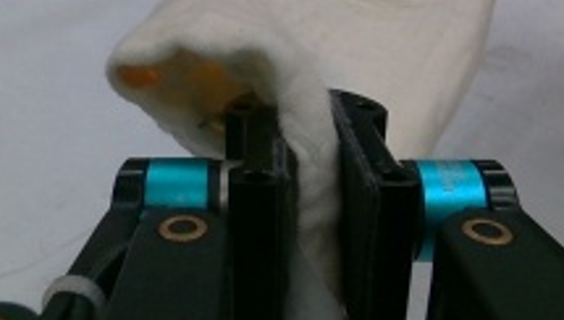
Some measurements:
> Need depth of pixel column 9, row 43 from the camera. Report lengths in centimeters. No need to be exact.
34 centimetres
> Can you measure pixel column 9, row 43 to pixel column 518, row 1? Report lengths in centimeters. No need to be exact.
39 centimetres
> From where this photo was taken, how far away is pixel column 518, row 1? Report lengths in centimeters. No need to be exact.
46 centimetres
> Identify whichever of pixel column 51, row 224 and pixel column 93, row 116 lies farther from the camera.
Pixel column 93, row 116
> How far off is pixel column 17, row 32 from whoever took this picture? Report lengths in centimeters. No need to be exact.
35 centimetres
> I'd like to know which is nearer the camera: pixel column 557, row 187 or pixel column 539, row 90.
Pixel column 557, row 187
